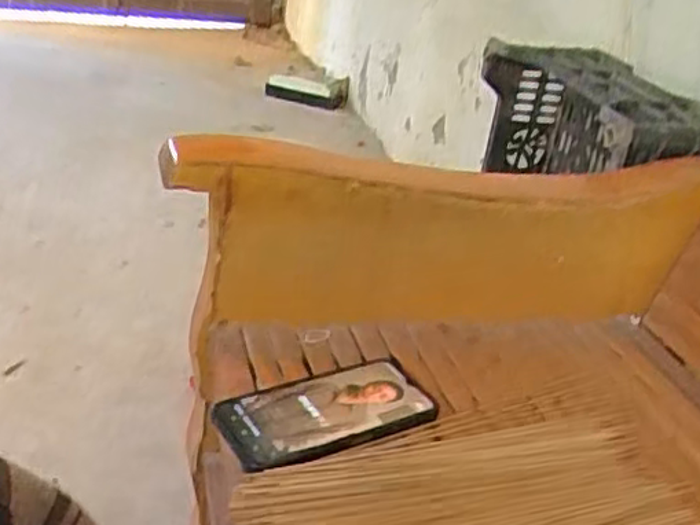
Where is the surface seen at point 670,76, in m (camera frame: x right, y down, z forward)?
(0.393, -0.229, 1.009)

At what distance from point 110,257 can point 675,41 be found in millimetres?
1123

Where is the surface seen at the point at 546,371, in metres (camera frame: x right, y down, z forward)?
(0.178, 0.099, 0.741)

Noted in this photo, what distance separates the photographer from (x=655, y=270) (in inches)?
32.09

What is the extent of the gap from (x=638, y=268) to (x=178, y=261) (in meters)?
1.001

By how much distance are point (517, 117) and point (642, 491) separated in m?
0.699

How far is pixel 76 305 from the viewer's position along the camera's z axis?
53.71 inches

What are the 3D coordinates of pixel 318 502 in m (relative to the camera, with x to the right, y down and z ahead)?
(-0.021, 0.161, 0.546)

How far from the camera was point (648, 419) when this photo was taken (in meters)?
0.679

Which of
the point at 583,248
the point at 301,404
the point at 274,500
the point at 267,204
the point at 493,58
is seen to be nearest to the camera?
the point at 274,500

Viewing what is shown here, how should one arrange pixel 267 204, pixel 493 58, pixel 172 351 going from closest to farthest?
1. pixel 267 204
2. pixel 493 58
3. pixel 172 351

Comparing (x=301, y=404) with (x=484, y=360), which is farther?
(x=484, y=360)

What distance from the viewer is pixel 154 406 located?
116.3 centimetres

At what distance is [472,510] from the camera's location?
557mm

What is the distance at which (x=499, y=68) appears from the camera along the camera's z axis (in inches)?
43.85

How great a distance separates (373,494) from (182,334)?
0.812 meters

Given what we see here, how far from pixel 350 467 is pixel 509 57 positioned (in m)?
0.699

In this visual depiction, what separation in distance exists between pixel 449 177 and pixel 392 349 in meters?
0.164

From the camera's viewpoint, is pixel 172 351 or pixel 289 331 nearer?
pixel 289 331

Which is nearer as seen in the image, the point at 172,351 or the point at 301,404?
the point at 301,404

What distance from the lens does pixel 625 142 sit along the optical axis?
821 mm

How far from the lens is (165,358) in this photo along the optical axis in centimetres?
129.7

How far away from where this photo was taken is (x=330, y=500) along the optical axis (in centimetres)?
54.9
